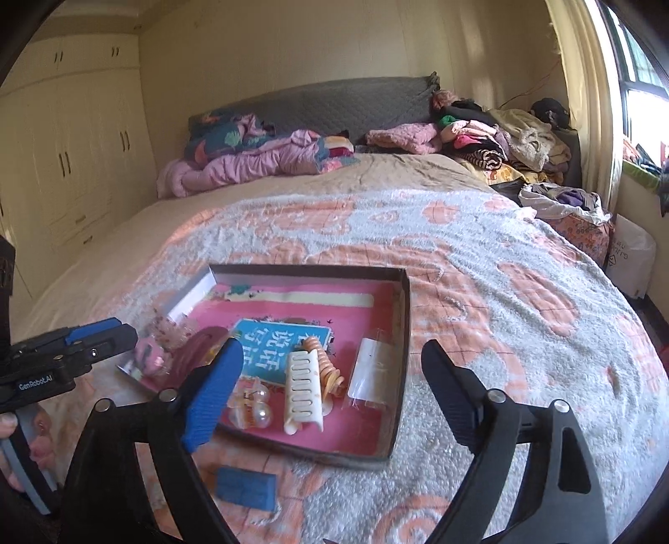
- What's the z-distance of the spot at pixel 305,265 from the camera? I need it in millimeters. No need to be exact. Number only.
= 342
- Find the distance between the blanket at 481,268 and the camera. I need it in millimeters. No need to be exact. Number only.
= 343
- The spot at pixel 129,190 is how far from the camera? I need it in millimeters. No need to be exact. Number only.
= 1914
- Checking: how far is the spot at pixel 416,115 from my camera right now? I need it in millimeters. No need to be exact. Number only.
= 1560
- For this image, determine the depth of the spot at pixel 541,330. I need it in millimeters. No need to be exact. Number only.
= 220
- the depth at the spot at pixel 374,444? I need it in millimeters. No need to be exact. Number only.
= 165
- Guess how far the spot at pixel 484,299 is from the lens. I need it in millimeters. No need to be exact. Number only.
= 285
